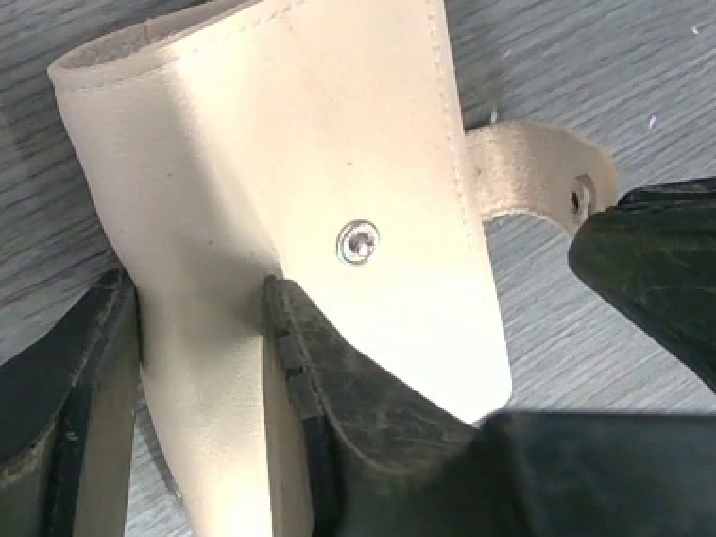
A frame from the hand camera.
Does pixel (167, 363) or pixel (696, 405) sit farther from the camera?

Pixel (696, 405), by depth.

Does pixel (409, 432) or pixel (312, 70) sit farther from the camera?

Pixel (312, 70), by depth.

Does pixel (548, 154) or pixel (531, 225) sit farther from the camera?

Pixel (531, 225), by depth.

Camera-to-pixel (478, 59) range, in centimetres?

Close to 17.8 cm.

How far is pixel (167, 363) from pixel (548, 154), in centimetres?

I'd say 8.7 cm.

